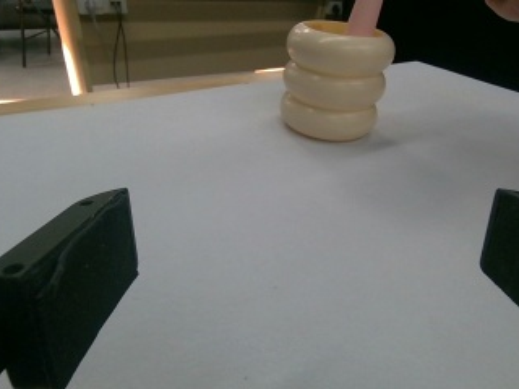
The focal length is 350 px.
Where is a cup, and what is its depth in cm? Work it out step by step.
Pixel: (338, 80)
Endpoints: (282, 74), (385, 88)
Apparent span = √((385 - 282)² + (88 - 74)²) = 104 px
Physical span ≈ 10.0 cm
Distance from the camera = focal length × physical span / apparent span = 350 × 10.0 / 104 = 33.7 cm
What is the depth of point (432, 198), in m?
0.287
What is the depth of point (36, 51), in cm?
285.8
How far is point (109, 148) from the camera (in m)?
0.307
